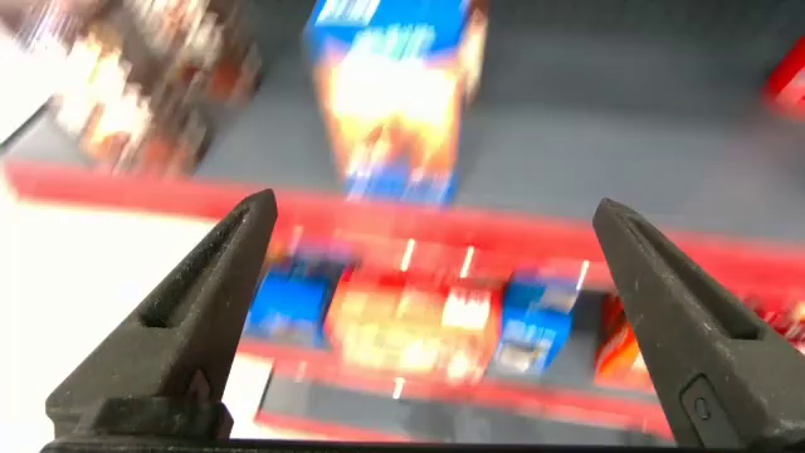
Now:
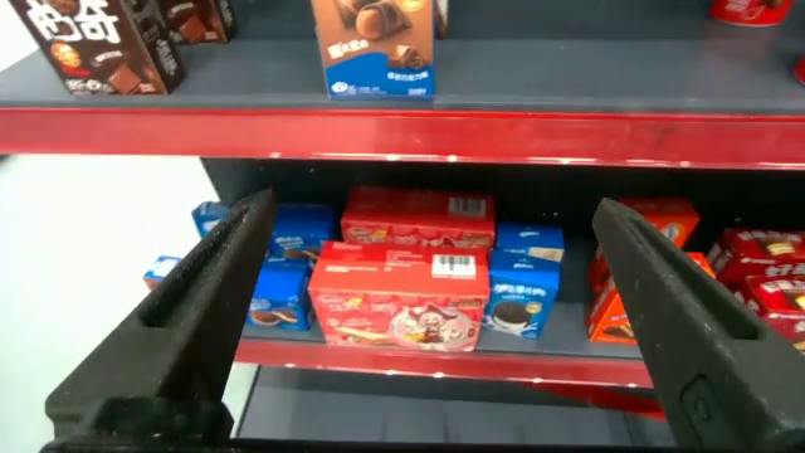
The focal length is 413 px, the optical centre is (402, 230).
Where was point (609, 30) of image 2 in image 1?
[643, 110]
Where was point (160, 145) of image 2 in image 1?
[189, 212]
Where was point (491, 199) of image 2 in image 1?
hidden
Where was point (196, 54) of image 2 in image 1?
[223, 113]
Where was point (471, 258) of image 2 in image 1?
[485, 296]
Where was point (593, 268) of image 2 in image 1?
[608, 303]
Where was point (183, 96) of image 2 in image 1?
[209, 172]
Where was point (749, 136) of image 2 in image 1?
[768, 267]
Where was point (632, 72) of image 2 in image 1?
[658, 175]
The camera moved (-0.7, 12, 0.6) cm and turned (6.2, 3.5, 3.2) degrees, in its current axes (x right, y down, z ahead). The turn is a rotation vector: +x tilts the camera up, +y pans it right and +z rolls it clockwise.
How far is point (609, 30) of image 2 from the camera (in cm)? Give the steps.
Match in image 1: (643, 110)
Lens distortion: small
Corrected for the turn = (643, 110) rotated by (-6.2, -3.5, -3.2) degrees = (599, 148)
Disparity in y = 148 - 30 = 118 px
Pixels from centre = 148 - 230 = -82 px
Depth = (focal length * move down - pixels from centre * move ahead) / disparity = (413 * 12 - (-82) * 0.6) / 118 = (4956 - (-49.2)) / 118 = 5005.2 / 118 = 42.4 cm
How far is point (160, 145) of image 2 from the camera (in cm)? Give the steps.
Match in image 1: (189, 212)
Lens distortion: small
Corrected for the turn = (189, 212) rotated by (-6.2, -3.5, -3.2) degrees = (156, 270)
Disparity in y = 270 - 145 = 125 px
Pixels from centre = 270 - 230 = 40 px
Depth = (focal length * move down - pixels from centre * move ahead) / disparity = (413 * 12 - 40 * 0.6) / 125 = (4956 - 24) / 125 = 4932 / 125 = 39.5 cm
